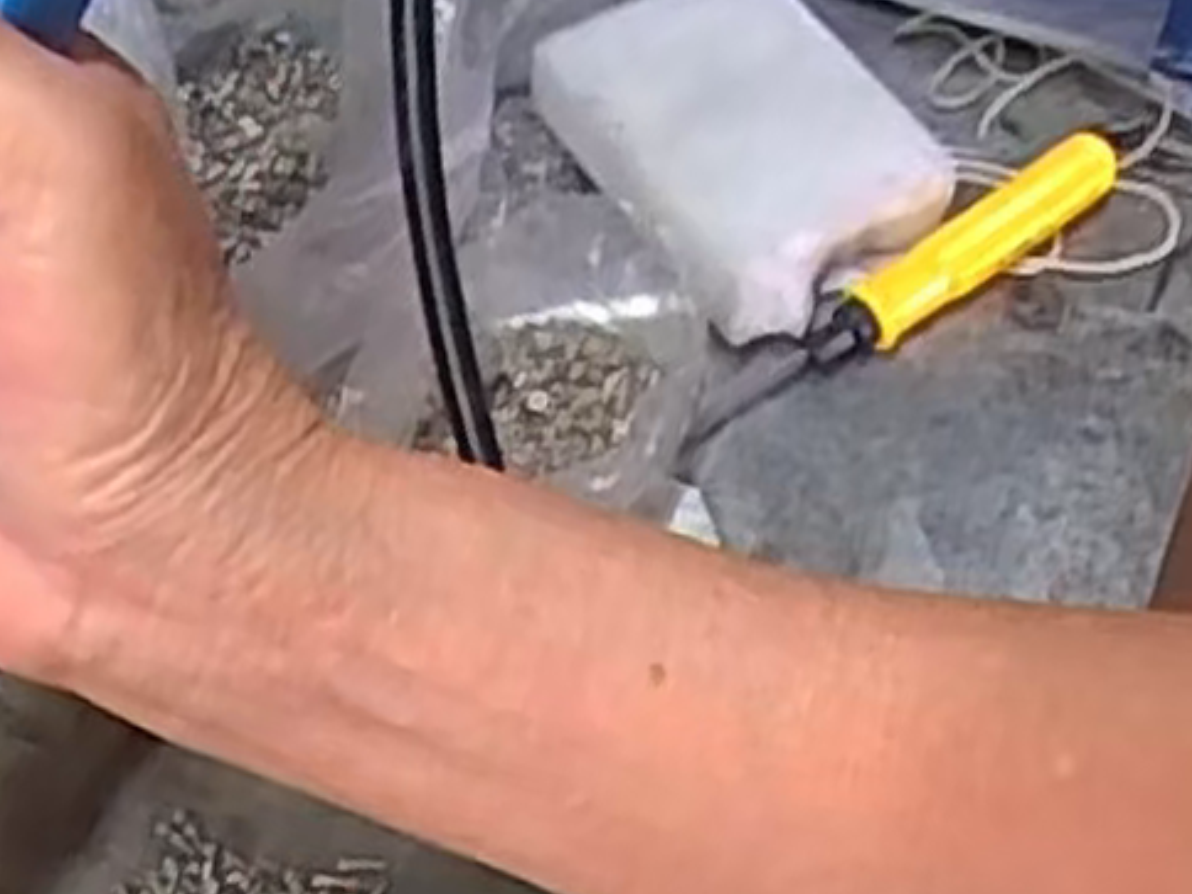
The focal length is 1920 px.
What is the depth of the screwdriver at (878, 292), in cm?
41.5
